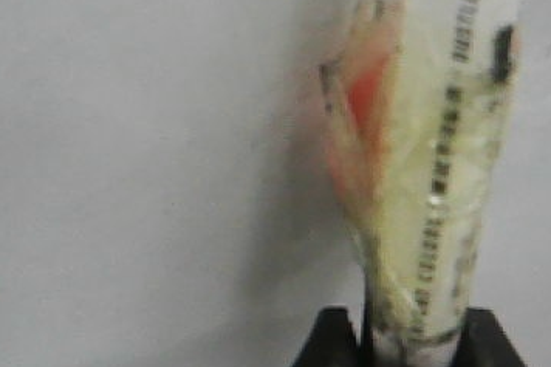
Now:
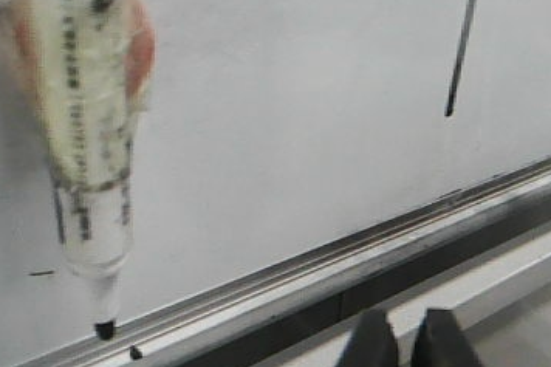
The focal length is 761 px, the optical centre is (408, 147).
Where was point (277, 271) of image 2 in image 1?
out of view
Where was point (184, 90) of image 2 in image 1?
[507, 170]
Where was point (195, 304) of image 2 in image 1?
out of view
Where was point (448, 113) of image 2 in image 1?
out of view
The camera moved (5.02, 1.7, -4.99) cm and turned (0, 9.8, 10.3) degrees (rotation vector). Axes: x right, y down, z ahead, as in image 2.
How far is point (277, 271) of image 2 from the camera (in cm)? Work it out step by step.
Match in image 1: out of view, so can't triangulate
Depth by eye ≈ 24.0 cm
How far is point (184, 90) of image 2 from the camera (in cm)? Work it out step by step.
Match in image 1: (507, 170)
Lens distortion: small
Corrected for the turn = (507, 170) rotated by (0, -9.8, -10.3) degrees = (379, 164)
Parallax in x = 379 − 184 = 195 px
Pixels from centre = 379 − 408 = -29 px
Depth = (focal length × move right − pixels from centre × move ahead) ÷ parallax = (761 × 5.02 − (-29) × (-4.99)) ÷ 195 = (3820.22 − 144.71) ÷ 195 = 3675.51 ÷ 195 = 18.8 cm
